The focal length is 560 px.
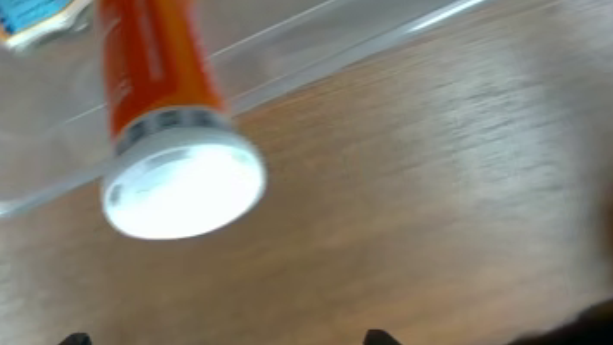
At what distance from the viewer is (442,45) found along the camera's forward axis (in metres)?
0.270

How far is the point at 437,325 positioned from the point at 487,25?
200 millimetres

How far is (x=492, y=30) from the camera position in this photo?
10.71 inches

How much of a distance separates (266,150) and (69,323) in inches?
6.07

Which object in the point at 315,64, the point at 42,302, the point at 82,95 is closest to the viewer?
the point at 82,95

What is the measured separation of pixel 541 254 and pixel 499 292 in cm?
3.5

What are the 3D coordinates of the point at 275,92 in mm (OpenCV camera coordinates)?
(-15, -37, 262)

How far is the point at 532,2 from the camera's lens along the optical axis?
0.269 m

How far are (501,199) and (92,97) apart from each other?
22.8cm

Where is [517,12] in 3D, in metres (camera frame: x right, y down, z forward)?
(0.095, -0.074, 0.270)

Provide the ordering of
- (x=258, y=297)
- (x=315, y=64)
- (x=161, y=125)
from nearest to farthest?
(x=161, y=125) < (x=315, y=64) < (x=258, y=297)

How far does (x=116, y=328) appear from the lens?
0.318 m

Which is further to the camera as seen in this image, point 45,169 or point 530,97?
point 530,97

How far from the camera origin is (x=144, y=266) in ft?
0.978

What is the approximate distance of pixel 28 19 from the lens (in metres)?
0.176

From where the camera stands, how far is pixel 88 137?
24.9 cm

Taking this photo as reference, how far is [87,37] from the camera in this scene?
0.225m

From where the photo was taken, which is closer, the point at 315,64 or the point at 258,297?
the point at 315,64

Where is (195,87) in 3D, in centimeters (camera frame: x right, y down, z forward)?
(-2.5, -1.9, 12.1)

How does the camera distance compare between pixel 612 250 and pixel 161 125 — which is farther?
pixel 612 250

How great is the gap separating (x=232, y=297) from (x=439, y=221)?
0.414 ft

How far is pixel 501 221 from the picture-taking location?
34.2 cm

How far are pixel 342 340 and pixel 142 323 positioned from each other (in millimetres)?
128
